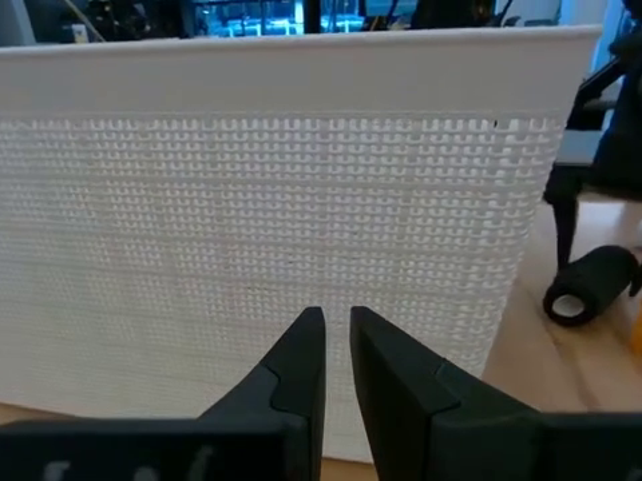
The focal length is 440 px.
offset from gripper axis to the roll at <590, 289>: right 0.218 m, then down 0.089 m
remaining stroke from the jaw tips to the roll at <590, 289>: 0.204 m
